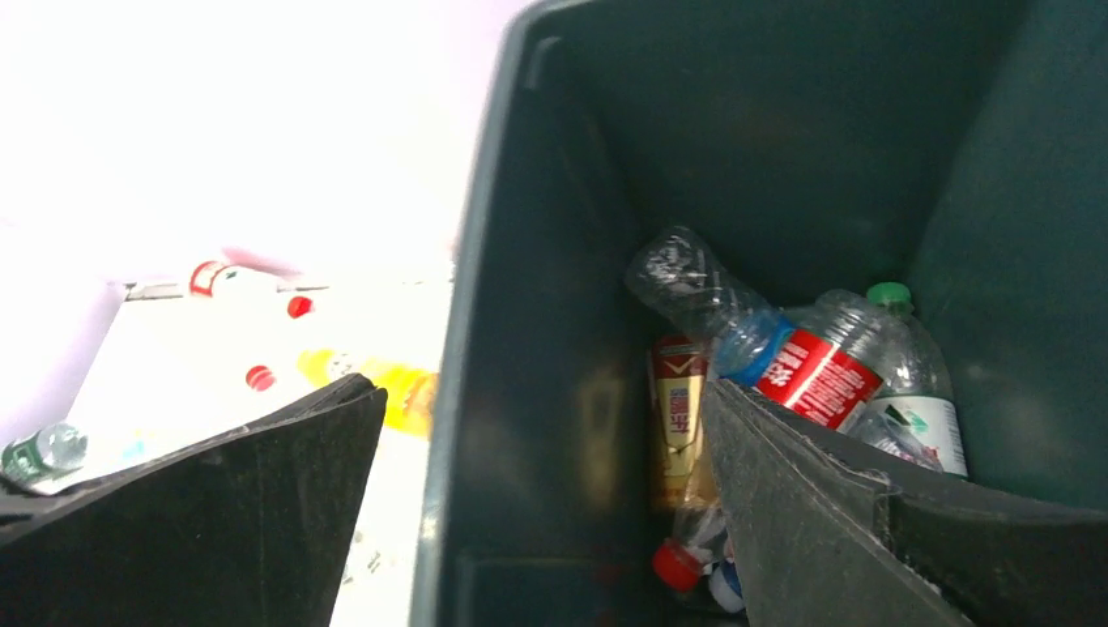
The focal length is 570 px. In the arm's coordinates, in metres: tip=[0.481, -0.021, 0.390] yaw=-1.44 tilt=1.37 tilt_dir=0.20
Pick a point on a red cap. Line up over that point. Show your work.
Red cap: pixel (678, 567)
Spot straight below the gripper: (681, 524)
Error right in the picture ≈ -0.004 m
Error up in the picture ≈ -0.029 m
Picture right, in the arm's axes = (cos(yaw), sin(yaw)) = (cos(-1.44), sin(-1.44)) = (0.130, -0.991)
Picture up, in the arm's axes = (-sin(yaw), cos(yaw)) = (0.991, 0.130)
Move = error right × picture right + error up × picture up = -0.004 × (0.130, -0.991) + (-0.029) × (0.991, 0.130) = (-0.029, 0.000) m
Target = tip + move = (0.481, -0.021) + (-0.029, 0.000) = (0.452, -0.021) m
Distance to move = √((-0.029)² + 0.000²) = 0.029 m
Lined up to begin with (within 0.02 m)? 0.029 ≥ 0.02, so no
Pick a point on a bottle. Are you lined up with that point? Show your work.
Bottle: pixel (678, 280)
Spot straight below the gripper: (681, 524)
Error right in the picture ≈ 0.024 m
Error up in the picture ≈ 0.153 m
Picture right, in the arm's axes = (cos(yaw), sin(yaw)) = (cos(-1.44), sin(-1.44)) = (0.130, -0.991)
Picture up, in the arm's axes = (-sin(yaw), cos(yaw)) = (0.991, 0.130)
Move = error right × picture right + error up × picture up = 0.024 × (0.130, -0.991) + 0.153 × (0.991, 0.130) = (0.155, -0.004) m
Target = tip + move = (0.481, -0.021) + (0.155, -0.004) = (0.636, -0.025) m
Distance to move = √(0.155² + (-0.004)²) = 0.155 m
Lined up (within 0.02 m)? 0.155 ≥ 0.02, so no
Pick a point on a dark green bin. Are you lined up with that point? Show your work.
Dark green bin: pixel (866, 136)
Spot straight below the gripper: (681, 524)
Error right in the picture ≈ 0.146 m
Error up in the picture ≈ 0.192 m
Picture right, in the arm's axes = (cos(yaw), sin(yaw)) = (cos(-1.44), sin(-1.44)) = (0.130, -0.991)
Picture up, in the arm's axes = (-sin(yaw), cos(yaw)) = (0.991, 0.130)
Move = error right × picture right + error up × picture up = 0.146 × (0.130, -0.991) + 0.192 × (0.991, 0.130) = (0.209, -0.120) m
Target = tip + move = (0.481, -0.021) + (0.209, -0.120) = (0.690, -0.141) m
Distance to move = √(0.209² + (-0.120)²) = 0.241 m
Lined up (within 0.02 m)? 0.241 ≥ 0.02, so no
